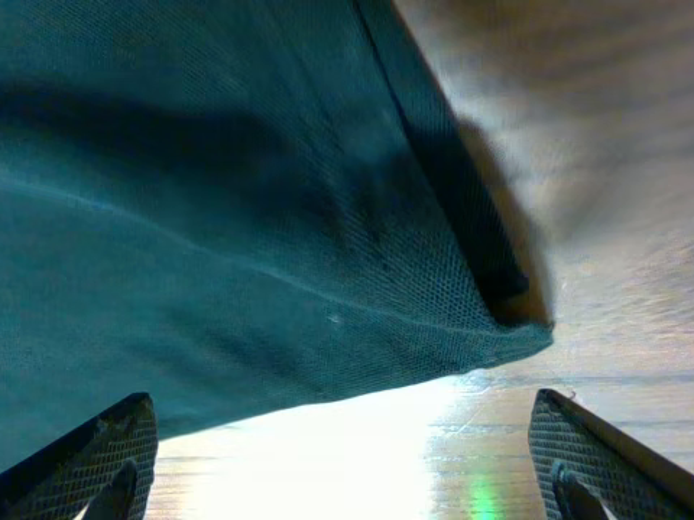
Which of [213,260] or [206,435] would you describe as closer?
[213,260]

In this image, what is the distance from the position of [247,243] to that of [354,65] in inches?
1.96

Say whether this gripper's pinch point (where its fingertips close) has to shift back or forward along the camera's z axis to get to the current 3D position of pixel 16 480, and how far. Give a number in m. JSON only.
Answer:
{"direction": "back", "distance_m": 0.035}

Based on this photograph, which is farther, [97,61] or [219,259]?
[219,259]

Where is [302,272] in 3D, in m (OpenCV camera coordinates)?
(-0.011, 0.003, 0.119)

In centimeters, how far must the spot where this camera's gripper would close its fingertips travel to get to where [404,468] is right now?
9.3

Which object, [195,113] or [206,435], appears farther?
[206,435]

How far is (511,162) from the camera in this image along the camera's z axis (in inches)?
3.96

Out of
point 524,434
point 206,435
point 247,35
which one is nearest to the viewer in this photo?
point 247,35

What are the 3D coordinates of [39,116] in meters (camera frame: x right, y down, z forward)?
(-0.072, -0.034, 0.107)

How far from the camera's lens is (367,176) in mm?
105

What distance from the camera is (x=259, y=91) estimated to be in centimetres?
9.9

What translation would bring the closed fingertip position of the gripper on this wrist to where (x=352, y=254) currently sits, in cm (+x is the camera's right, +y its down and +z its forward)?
(0.3, -3.6, 1.8)

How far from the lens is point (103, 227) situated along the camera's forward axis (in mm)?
125

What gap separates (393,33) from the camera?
8.9 cm

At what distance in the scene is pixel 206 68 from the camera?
0.321 feet

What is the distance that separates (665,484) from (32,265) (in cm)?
15.7

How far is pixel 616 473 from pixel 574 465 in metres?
0.010

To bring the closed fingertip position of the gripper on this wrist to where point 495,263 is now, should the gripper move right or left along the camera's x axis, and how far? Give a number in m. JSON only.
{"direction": "right", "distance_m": 0.038}

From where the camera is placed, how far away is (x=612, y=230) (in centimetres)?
10.7

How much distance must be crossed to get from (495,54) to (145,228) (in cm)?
9.3

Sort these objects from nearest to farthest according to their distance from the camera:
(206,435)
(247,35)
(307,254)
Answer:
1. (247,35)
2. (307,254)
3. (206,435)

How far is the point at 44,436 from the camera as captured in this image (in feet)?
0.638

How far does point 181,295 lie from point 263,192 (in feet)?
0.151

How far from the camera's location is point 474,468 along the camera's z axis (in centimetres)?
16.8

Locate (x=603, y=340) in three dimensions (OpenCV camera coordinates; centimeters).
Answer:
(6.9, 2.1, 12.6)

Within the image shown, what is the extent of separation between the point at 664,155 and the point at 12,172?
0.489 ft
